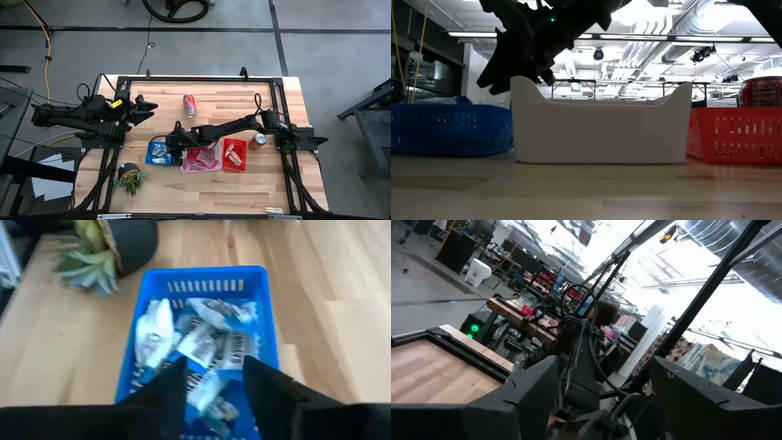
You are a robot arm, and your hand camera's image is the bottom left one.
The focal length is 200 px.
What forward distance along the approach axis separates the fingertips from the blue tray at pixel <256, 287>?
That'd be 8.7 cm.
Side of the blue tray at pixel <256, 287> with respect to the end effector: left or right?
Confirmed: right.
